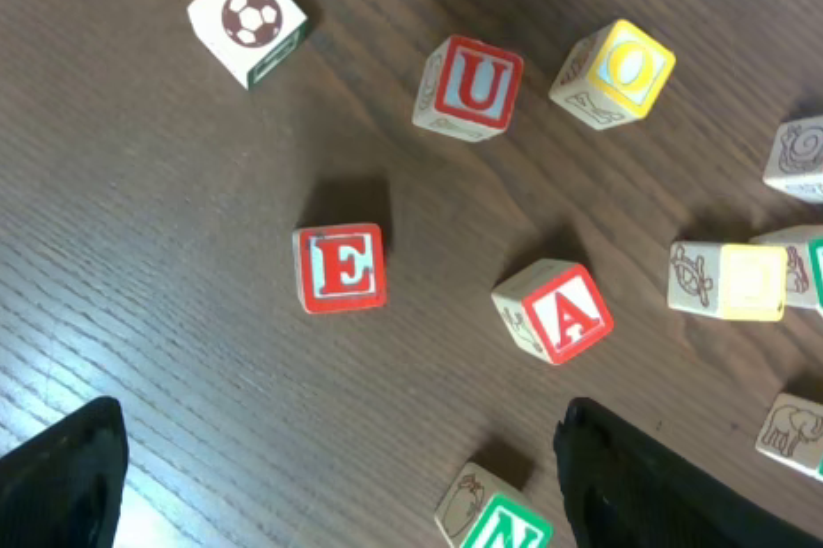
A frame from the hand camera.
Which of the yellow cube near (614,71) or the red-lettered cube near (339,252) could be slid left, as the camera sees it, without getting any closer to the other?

the red-lettered cube

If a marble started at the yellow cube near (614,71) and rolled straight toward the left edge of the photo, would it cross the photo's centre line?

yes

